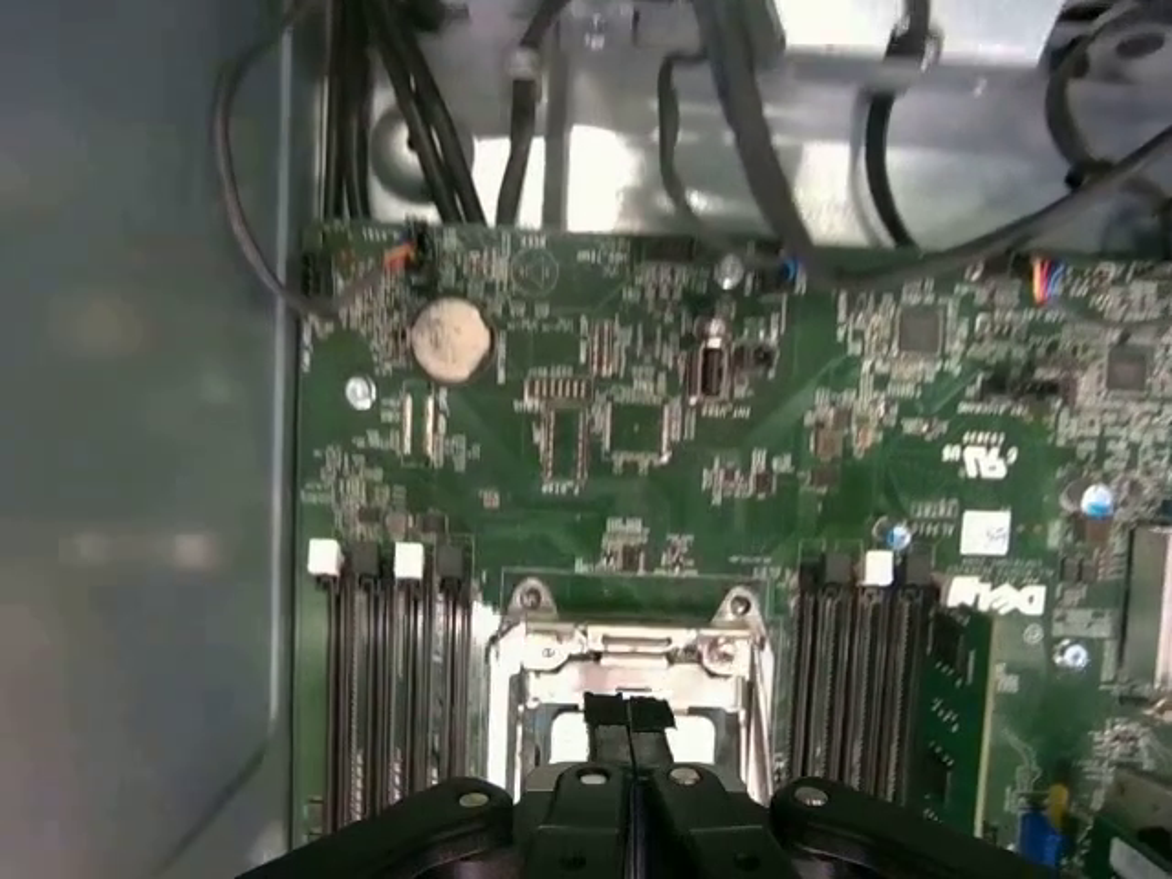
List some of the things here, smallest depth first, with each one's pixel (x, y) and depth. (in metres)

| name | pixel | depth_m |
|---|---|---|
| black cable | [912, 39] | 0.108 |
| black cable | [726, 43] | 0.117 |
| black cable | [1066, 136] | 0.181 |
| black cable | [387, 39] | 0.190 |
| black ram slot | [420, 597] | 0.191 |
| black ram slot | [912, 603] | 0.193 |
| black ram slot | [806, 603] | 0.194 |
| black ram slot | [341, 759] | 0.194 |
| black cable | [436, 112] | 0.195 |
| black ram slot | [381, 786] | 0.195 |
| black ram slot | [455, 759] | 0.196 |
| green motherboard | [929, 499] | 0.197 |
| black ram slot | [839, 759] | 0.198 |
| black cable | [524, 99] | 0.202 |

